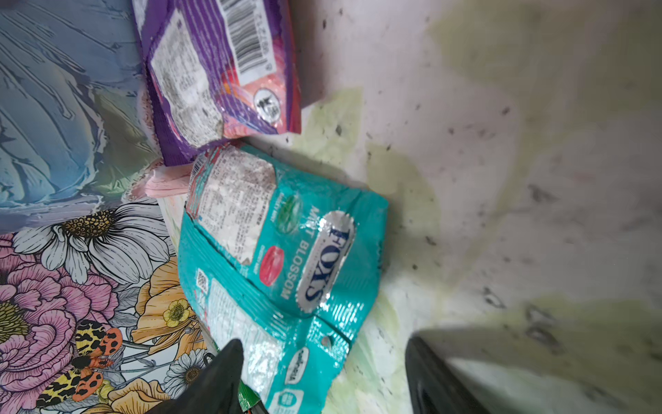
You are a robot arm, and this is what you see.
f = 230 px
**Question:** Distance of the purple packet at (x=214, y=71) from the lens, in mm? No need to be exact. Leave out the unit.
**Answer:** 97

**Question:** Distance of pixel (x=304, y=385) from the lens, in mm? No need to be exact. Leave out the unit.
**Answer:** 114

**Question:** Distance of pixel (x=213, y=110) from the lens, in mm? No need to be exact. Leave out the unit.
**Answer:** 109

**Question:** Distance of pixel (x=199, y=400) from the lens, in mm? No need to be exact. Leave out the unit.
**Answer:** 62

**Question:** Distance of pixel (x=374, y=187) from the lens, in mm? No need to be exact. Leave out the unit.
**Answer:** 85

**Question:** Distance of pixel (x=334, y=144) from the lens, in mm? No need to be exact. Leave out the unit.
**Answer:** 93

